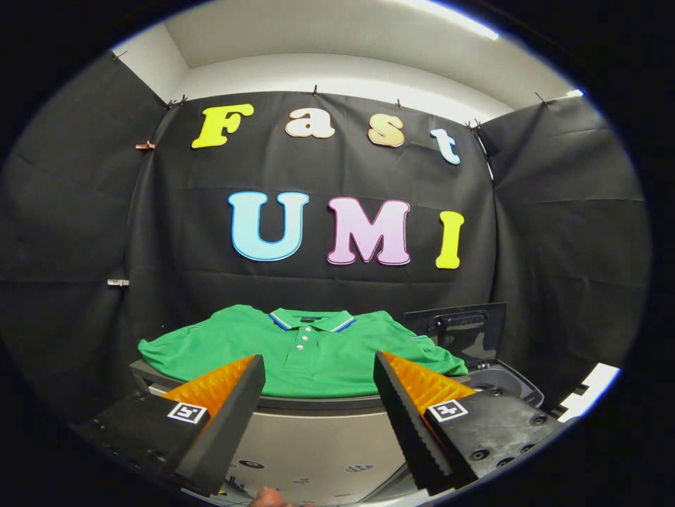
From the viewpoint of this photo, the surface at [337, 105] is 95 cm away.
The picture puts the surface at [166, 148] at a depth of 77 cm.
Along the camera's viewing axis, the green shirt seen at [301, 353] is 26 cm out.
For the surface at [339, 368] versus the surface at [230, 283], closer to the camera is the surface at [339, 368].
